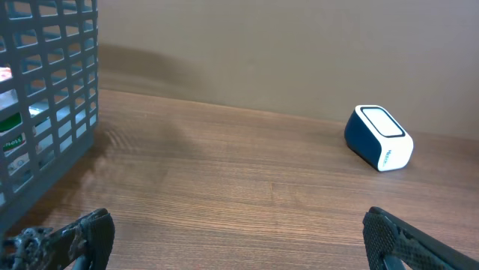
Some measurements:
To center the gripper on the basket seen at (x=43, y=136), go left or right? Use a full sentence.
The basket seen at (x=43, y=136) is positioned to the gripper's left.
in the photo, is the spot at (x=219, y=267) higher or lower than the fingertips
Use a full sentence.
The spot at (x=219, y=267) is lower in the photo.
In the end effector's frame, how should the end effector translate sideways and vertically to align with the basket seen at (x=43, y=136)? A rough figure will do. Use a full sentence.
In the gripper's frame, pointing the fingers straight at the basket seen at (x=43, y=136) calls for a shift of 22 centimeters left and 5 centimeters down.
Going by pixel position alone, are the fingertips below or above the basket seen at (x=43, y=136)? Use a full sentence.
The fingertips appear below the basket seen at (x=43, y=136) in the photo.
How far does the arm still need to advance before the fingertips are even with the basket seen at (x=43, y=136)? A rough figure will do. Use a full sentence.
Along where the gripper points, the separation between its tips and the basket seen at (x=43, y=136) is 17 centimeters.
